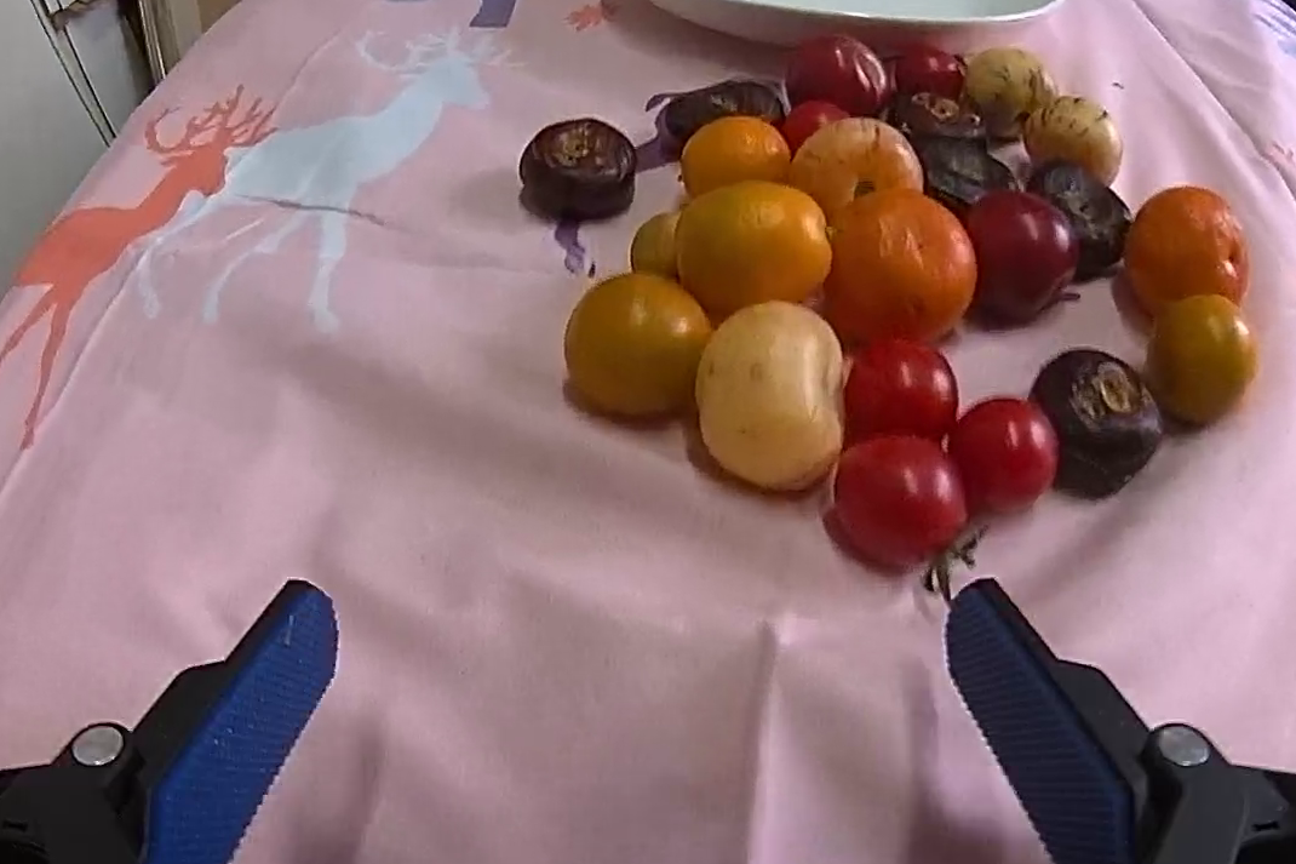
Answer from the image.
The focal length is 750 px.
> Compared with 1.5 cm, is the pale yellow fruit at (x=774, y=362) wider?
Yep.
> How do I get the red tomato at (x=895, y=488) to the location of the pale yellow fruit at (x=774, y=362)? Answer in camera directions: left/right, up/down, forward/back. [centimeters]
left 2.5, up 2.8 and forward 1.1
